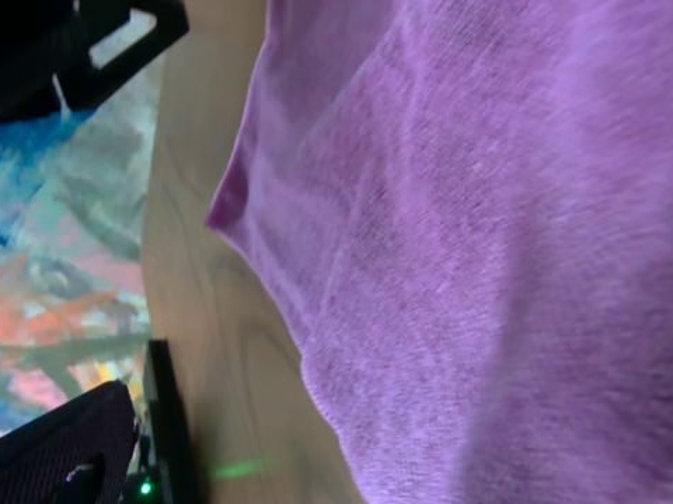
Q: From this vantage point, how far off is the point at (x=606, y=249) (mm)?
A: approx. 93 mm
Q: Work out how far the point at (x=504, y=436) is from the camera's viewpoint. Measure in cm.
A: approx. 10.8 cm
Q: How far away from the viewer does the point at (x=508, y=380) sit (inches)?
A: approx. 4.3 in
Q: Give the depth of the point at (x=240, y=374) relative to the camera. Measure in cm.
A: approx. 29.9 cm
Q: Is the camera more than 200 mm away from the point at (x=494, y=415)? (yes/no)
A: no
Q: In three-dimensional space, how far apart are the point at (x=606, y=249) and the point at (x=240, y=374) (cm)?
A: approx. 25.1 cm
